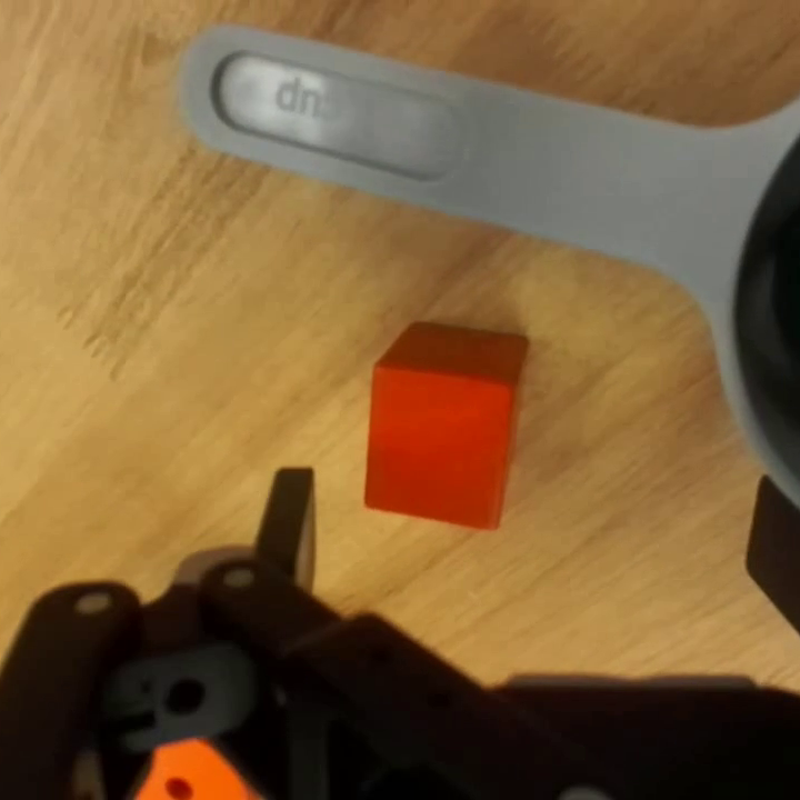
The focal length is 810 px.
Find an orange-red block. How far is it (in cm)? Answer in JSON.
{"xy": [450, 368], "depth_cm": 15.9}
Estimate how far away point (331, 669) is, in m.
0.09
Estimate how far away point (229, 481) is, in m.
0.21
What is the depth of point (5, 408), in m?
0.23
